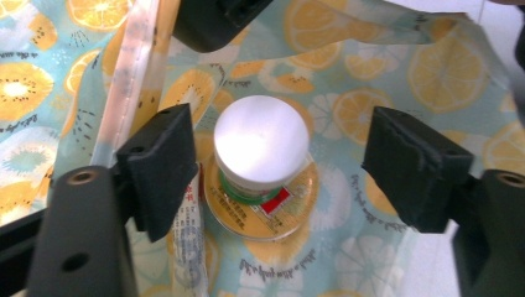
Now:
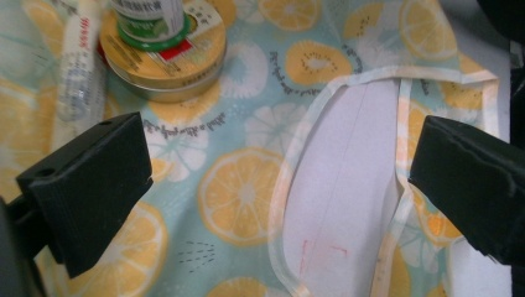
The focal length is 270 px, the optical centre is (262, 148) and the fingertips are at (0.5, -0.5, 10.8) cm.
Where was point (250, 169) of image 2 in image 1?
out of view
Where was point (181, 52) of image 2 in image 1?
[280, 202]
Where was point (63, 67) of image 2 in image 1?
[176, 226]
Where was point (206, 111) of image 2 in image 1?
[299, 251]
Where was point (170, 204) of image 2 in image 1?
out of view
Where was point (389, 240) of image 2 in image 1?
out of view
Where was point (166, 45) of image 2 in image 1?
[266, 196]
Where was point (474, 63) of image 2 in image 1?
out of view
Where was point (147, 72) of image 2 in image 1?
[253, 229]
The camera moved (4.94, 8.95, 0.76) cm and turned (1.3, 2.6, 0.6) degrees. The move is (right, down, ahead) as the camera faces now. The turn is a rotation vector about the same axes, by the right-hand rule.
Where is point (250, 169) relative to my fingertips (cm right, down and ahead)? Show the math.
Match in image 1: out of view, so can't triangulate
Estimated depth ≈ 14.9 cm
Right of the camera = (x − centre x) × depth ÷ focal length = (250 − 262) × 14.9 ÷ 270 = -0.7 cm
Down from the camera = (y − centre y) × depth ÷ focal length = (169 − 148) × 14.9 ÷ 270 = 1.2 cm
From the fingertips = (right, down, depth) − fingertips = (-0.7, 1.2, 14.9) − (0.5, -0.5, 10.8) = (-1.2, 1.7, 4.1) cm
Between the fingers? no
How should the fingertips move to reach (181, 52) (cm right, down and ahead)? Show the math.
Match in image 1: (280, 202)
Lens distortion: small
Corrected for the turn = (280, 202) rotated by (-1.3, -2.6, -0.6) degrees = (268, 208)
Parallax in y = 208 − 52 = 156 px
Pixels from centre = 208 − 148 = 60 px
Depth = (focal length × move down − pixels from centre × move ahead) ÷ parallax = (270 × 8.95 − 60 × 0.76) ÷ 156 = (2416.5 − 45.6) ÷ 156 = 2370.9 ÷ 156 = 15.2 cm
Right of the camera = (x − centre x) × depth ÷ focal length = (181 − 262) × 15.2 ÷ 270 = -4.6 cm
Down from the camera = (y − centre y) × depth ÷ focal length = (52 − 148) × 15.2 ÷ 270 = -5.4 cm
From the fingertips = (right, down, depth) − fingertips = (-4.6, -5.4, 15.2) − (0.5, -0.5, 10.8) = (-5.1, -4.9, 4.4) cm
Between the fingers? no
